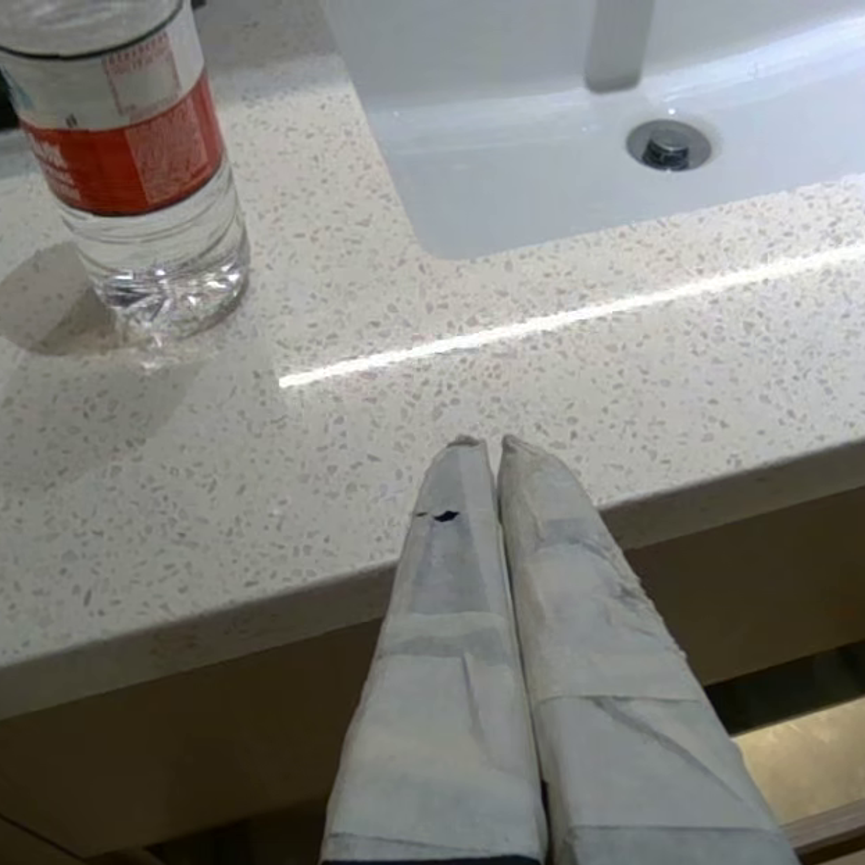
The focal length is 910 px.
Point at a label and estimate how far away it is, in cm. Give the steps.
Position in the image: (113, 106)
Opposite edges: (28, 138), (210, 97)
Size in the image = sqrt((210 - 28)^2 + (138 - 97)^2) = 187 px
Real size ≈ 5.9 cm
Depth = focal length * real size / size in the image = 910 * 5.9 / 187 = 28.7 cm
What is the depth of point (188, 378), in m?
0.351
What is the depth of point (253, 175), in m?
0.415
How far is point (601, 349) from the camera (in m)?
0.355
